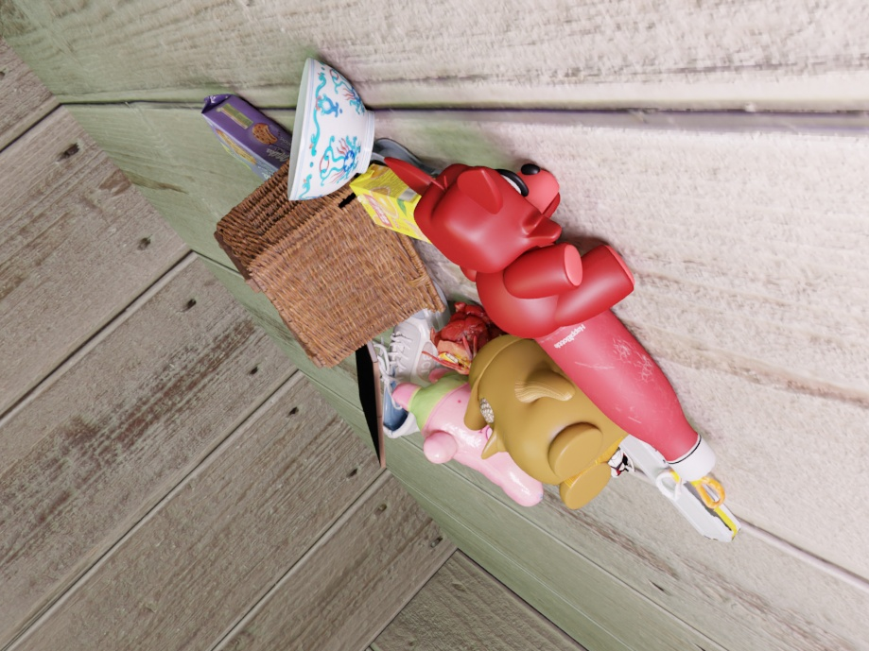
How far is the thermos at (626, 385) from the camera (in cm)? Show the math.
Opposite edges: (572, 324), (705, 475)
Physical span across the line of sight ≈ 19.8 cm
Span in pixels = √((705 - 572)² + (475 - 324)²) = 201 px
Focal length ≈ 870 px
Distance = focal length × physical span / span in pixels = 870 × 19.8 / 201 = 85.7 cm
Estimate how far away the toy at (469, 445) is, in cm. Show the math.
Opposite edges: (431, 374), (528, 507)
Physical span across the line of sight ≈ 21.4 cm
Span in pixels = √((528 - 431)² + (507 - 374)²) = 165 px
Distance = focal length × physical span / span in pixels = 870 × 21.4 / 165 = 112.8 cm
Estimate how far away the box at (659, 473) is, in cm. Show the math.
Opposite edges: (618, 447), (739, 529)
Physical span across the line of sight ≈ 17.2 cm
Span in pixels = √((739 - 618)² + (529 - 447)²) = 146 px
Distance = focal length × physical span / span in pixels = 870 × 17.2 / 146 = 102.5 cm
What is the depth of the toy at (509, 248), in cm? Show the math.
Opposite edges: (389, 158), (538, 338)
Physical span across the line of sight ≈ 19.9 cm
Span in pixels = √((538 - 389)² + (338 - 158)²) = 234 px
Distance = focal length × physical span / span in pixels = 870 × 19.9 / 234 = 74.0 cm
